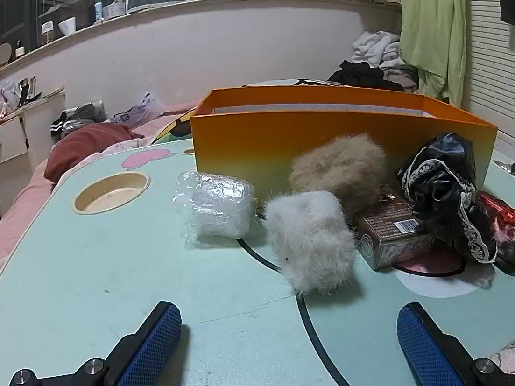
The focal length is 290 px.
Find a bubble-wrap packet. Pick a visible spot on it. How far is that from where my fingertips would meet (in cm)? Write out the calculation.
Where the fingertips would meet: pixel (286, 302), depth ≈ 13.1 cm
Bubble-wrap packet: pixel (215, 211), depth ≈ 15.9 cm
Ahead = object depth - fingertip depth = 15.9 - 13.1 = 2.8 cm
Right of the fingertips ≈ -4.0 cm
Down from the fingertips ≈ -4.4 cm
Straight-line distance = sqrt(ahead^2 + right^2 + down^2) = sqrt(2.8^2 + (-4.0)^2 + (-4.4)^2) = 6.6 cm
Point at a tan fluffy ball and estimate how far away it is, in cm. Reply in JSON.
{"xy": [338, 169], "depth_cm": 14.6}
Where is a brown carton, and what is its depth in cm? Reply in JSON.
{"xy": [392, 232], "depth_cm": 14.1}
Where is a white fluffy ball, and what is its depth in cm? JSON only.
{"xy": [310, 239], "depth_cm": 12.1}
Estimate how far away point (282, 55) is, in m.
1.26
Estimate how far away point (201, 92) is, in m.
1.28
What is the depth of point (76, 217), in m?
0.19
